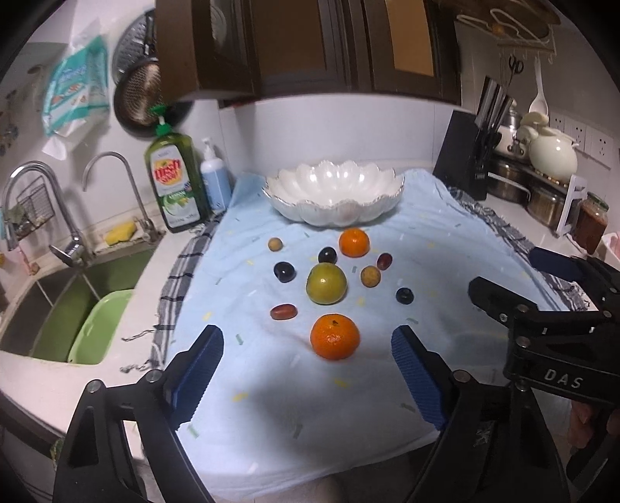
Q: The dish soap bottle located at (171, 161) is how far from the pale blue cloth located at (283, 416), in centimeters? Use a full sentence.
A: The segment joining the pale blue cloth located at (283, 416) and the dish soap bottle located at (171, 161) has a length of 48.6 cm.
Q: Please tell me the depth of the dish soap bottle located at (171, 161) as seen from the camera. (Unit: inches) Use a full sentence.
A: Along the camera's viewing axis, the dish soap bottle located at (171, 161) is 15.8 in out.
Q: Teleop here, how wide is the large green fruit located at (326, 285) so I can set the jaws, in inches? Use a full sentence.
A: The span of the large green fruit located at (326, 285) from edge to edge is 1.8 in.
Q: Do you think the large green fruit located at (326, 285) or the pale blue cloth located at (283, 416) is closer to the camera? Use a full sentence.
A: Depth-wise, of the large green fruit located at (326, 285) and the pale blue cloth located at (283, 416), the nearer is the pale blue cloth.
